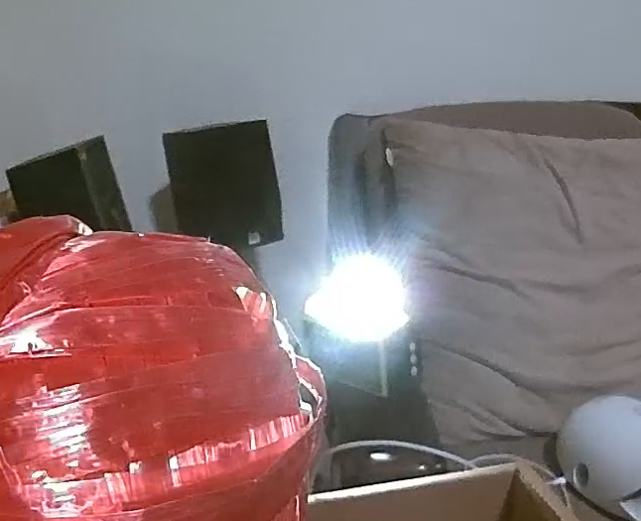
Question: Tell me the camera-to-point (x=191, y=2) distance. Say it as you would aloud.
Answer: One hundred fifteen centimetres.

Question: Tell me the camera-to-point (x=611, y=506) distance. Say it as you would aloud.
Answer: Sixty-four centimetres.

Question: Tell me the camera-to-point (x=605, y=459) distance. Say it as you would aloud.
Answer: Sixty-six centimetres.

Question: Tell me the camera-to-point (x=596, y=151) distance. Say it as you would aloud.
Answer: One hundred centimetres.

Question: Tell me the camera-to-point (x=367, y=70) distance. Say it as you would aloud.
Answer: One hundred twenty centimetres.

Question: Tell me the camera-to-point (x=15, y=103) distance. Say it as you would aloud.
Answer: One hundred sixteen centimetres.

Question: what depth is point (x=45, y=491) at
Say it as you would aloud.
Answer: Six centimetres.

